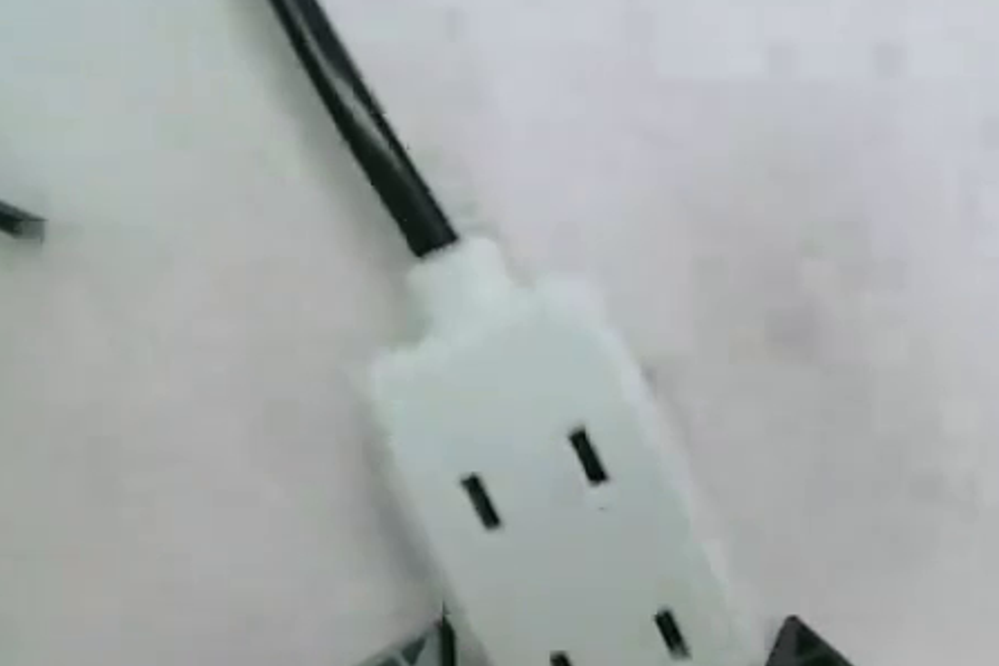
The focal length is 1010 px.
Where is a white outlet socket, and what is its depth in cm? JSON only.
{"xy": [546, 503], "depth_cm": 11.2}
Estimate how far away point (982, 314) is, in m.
0.113
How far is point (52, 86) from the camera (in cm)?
11.2
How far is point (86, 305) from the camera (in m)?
0.116
